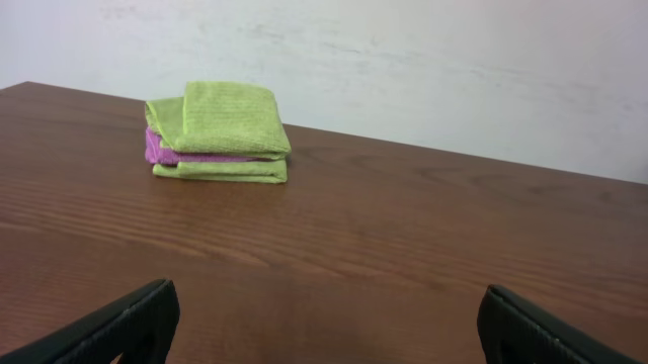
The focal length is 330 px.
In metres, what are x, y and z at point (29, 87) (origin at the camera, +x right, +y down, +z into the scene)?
(-0.536, -0.172, 0.589)

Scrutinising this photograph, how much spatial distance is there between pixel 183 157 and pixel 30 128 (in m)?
0.266

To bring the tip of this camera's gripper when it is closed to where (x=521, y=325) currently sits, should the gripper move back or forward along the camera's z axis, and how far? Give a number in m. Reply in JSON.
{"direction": "back", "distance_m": 0.020}

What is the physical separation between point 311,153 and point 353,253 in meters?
0.230

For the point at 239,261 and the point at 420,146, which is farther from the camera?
the point at 420,146

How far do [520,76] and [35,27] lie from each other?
873mm

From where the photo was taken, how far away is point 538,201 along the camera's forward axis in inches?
20.45

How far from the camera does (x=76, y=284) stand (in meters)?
0.272

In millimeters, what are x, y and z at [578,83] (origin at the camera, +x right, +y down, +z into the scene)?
(460, -181, 593)

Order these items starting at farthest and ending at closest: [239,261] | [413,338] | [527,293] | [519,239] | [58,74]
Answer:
[58,74], [519,239], [527,293], [239,261], [413,338]

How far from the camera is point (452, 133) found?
25.29 inches

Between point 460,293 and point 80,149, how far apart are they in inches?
19.97

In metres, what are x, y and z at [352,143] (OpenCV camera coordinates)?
(0.048, -0.072, 0.598)

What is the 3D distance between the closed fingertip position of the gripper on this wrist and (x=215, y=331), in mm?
202

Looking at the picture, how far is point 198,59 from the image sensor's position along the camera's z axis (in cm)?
59.9

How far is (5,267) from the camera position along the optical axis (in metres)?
0.276

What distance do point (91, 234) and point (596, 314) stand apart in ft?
1.688

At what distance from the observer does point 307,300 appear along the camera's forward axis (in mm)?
295

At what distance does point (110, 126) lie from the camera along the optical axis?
1.677 ft

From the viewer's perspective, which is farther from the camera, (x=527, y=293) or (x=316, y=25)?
(x=316, y=25)

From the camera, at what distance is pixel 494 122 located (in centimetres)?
63.0

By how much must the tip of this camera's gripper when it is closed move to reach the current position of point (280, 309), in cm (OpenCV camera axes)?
(-3.8, 7.6, 18.8)

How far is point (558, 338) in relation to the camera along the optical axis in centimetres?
6.4

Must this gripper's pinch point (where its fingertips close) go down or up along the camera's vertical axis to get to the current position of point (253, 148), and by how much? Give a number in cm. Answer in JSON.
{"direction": "up", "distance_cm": 7.7}

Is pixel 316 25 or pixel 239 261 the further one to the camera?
pixel 316 25

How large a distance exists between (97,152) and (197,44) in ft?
0.866

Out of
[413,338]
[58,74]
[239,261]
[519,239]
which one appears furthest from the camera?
[58,74]
